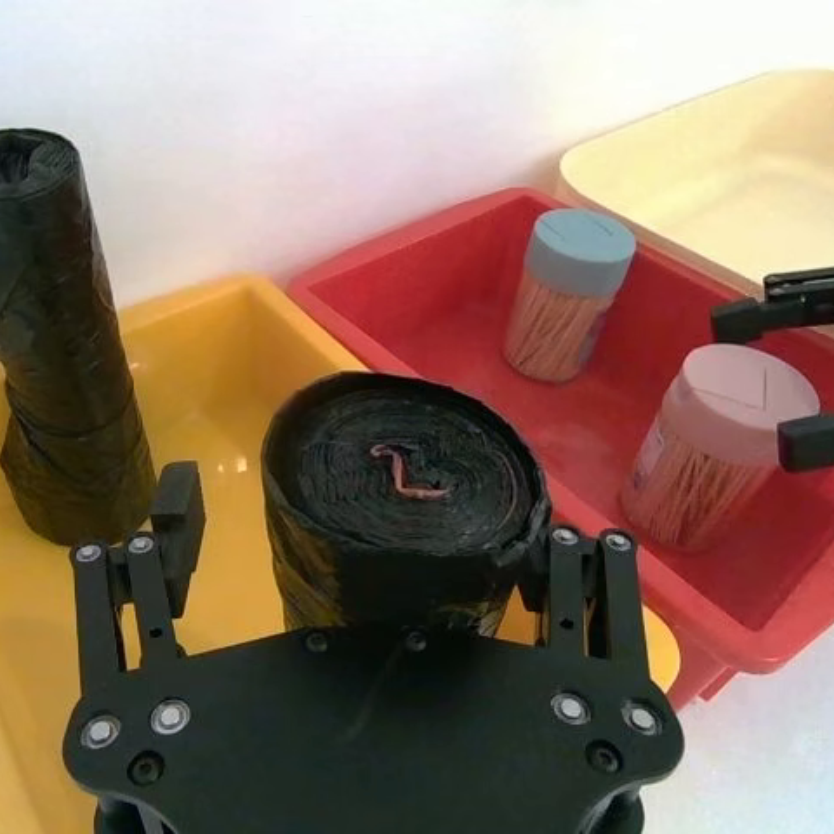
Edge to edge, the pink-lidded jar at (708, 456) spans 4.8 centimetres.
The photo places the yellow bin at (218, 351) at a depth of 33.2 centimetres.
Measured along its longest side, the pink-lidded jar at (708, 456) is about 9.0 centimetres.
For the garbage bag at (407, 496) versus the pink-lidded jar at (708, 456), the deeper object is the pink-lidded jar.
